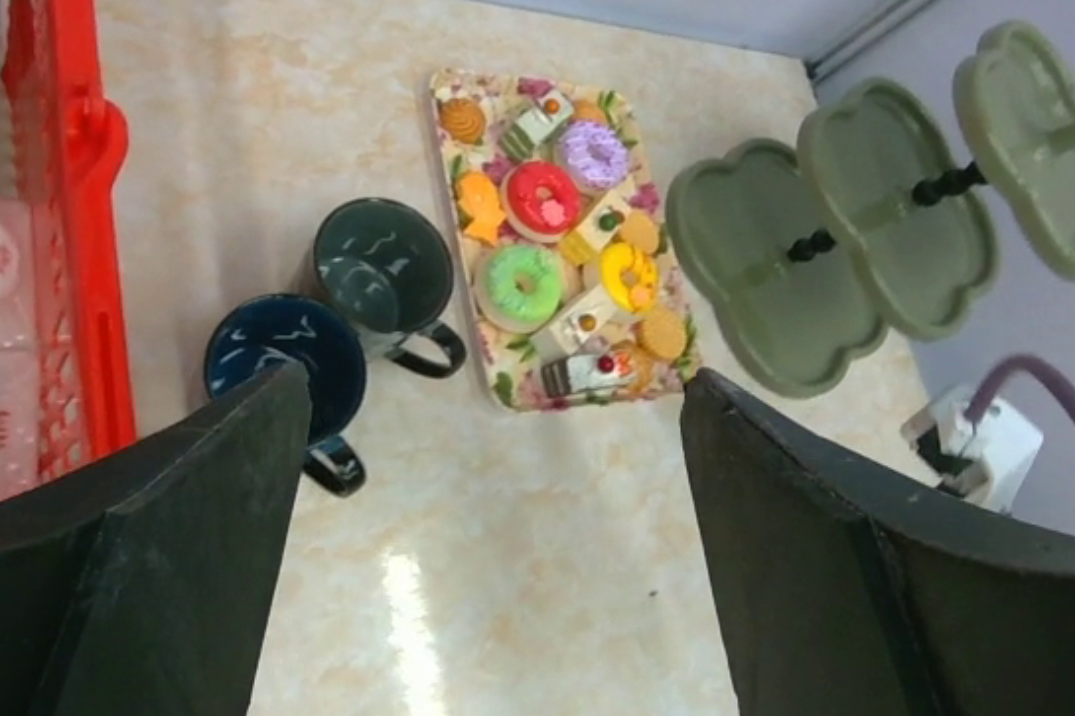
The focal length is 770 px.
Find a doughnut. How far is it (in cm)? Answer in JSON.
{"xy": [539, 194], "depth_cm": 61.7}
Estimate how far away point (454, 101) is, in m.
0.643
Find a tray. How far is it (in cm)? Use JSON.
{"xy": [511, 365], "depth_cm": 58.5}
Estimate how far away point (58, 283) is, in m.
0.279
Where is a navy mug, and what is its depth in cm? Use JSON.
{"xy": [267, 332], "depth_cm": 45.5}
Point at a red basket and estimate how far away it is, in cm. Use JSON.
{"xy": [70, 131], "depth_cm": 25.4}
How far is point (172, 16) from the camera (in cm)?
56.3
